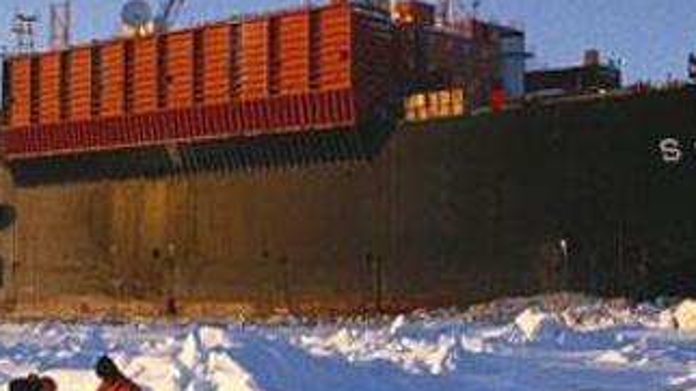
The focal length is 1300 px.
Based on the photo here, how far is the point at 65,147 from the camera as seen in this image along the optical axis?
3333cm

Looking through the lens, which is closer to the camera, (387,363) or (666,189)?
(387,363)

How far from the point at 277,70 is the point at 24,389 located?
21.3 metres

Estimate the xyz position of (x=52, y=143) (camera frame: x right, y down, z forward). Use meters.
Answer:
(-7.61, -1.33, 33.62)

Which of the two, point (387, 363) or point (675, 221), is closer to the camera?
point (387, 363)

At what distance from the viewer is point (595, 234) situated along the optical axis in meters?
25.3

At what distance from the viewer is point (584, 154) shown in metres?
25.3

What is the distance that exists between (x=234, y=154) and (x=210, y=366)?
56.0 ft

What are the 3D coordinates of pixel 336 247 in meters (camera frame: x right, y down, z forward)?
(-0.26, 1.14, 28.30)

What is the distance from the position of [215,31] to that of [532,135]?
28.6 ft

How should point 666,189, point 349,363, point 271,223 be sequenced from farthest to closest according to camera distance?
1. point 271,223
2. point 666,189
3. point 349,363

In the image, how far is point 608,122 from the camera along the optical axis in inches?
987

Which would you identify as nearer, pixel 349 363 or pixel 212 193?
pixel 349 363

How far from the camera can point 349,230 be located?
2817 cm

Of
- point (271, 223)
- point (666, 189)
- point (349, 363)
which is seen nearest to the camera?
point (349, 363)

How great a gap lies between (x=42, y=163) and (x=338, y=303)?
10.3 metres

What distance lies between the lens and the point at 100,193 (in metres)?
33.1

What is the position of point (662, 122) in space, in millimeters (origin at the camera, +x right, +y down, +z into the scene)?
(5936, -1379, 24573)

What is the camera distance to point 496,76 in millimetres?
32967

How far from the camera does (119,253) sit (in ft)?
107

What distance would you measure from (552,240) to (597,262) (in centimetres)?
100

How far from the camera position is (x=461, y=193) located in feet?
87.0

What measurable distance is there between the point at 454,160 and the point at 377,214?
230 centimetres
